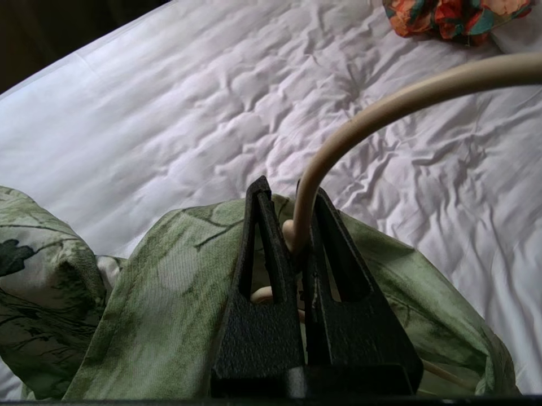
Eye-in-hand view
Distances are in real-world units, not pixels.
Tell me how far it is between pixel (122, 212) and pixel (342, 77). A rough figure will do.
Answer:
approximately 19 inches
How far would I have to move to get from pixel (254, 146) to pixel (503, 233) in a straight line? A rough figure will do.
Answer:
approximately 17 inches
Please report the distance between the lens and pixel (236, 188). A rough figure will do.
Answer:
approximately 23 inches
